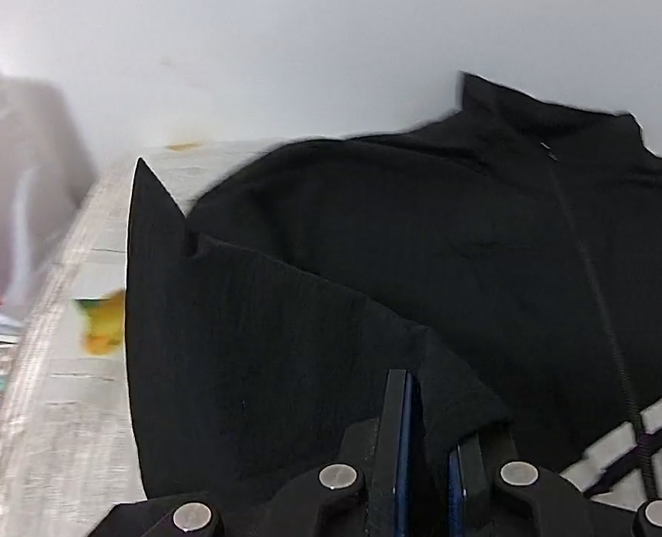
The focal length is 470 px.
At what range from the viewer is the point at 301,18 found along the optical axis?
0.367 meters

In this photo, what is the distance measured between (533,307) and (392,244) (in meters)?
0.107

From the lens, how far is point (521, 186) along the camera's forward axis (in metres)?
0.379

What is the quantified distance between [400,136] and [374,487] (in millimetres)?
366

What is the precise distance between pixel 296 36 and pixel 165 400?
322 mm

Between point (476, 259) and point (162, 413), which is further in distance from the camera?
point (476, 259)

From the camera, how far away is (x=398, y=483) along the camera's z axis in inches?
2.87

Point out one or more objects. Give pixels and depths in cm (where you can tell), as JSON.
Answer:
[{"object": "bed", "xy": [48, 344], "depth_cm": 29.1}, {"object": "black sleeve", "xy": [248, 344]}]

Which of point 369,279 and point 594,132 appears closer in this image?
point 369,279

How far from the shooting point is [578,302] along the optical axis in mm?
292

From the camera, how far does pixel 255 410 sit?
18.8cm

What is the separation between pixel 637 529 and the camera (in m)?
0.052

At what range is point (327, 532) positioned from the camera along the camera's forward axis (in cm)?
6.5

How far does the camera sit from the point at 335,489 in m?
0.072

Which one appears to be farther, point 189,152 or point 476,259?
point 189,152

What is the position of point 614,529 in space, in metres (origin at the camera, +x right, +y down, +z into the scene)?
(0.042, 0.042, 0.056)

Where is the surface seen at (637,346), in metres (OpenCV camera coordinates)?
(0.202, 0.054, 0.262)

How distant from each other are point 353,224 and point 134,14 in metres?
0.286
